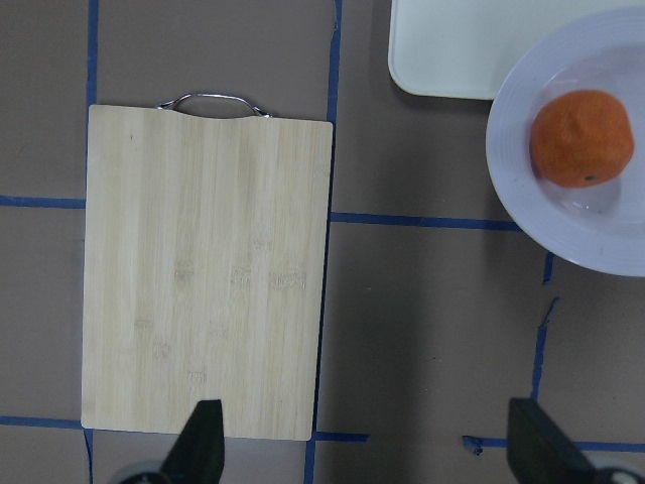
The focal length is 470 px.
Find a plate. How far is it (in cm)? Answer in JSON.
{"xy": [592, 226], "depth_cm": 40.9}
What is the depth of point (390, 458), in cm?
50.9
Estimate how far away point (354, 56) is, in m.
0.465
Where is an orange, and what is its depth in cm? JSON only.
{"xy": [581, 133], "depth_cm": 36.4}
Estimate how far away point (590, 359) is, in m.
0.502
